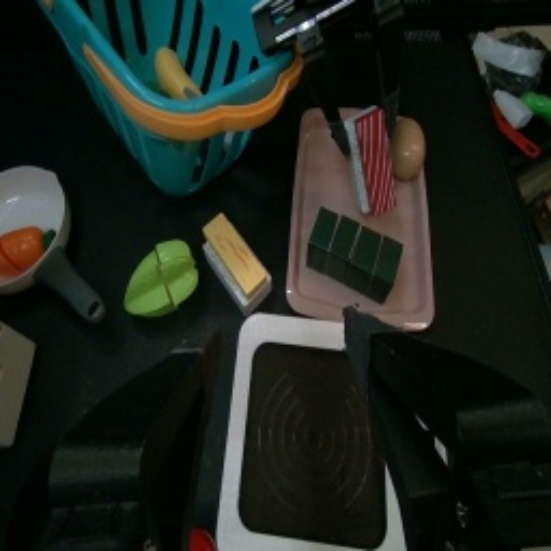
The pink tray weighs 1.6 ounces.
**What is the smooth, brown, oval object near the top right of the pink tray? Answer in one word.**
Egg

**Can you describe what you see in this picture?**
Toy food and kitchen items, including a pink tray, a small pan and a turquoise basket, are laid out on a dark surface, with black gripper parts in view.

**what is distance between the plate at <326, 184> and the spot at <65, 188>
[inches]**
11.9 in.

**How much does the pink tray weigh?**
The pink tray weighs 1.6 ounces.

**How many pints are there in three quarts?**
There are six pints in three quarts.

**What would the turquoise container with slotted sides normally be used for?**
Carrying or holding items

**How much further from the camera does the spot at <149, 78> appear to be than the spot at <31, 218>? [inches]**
2.9 in.

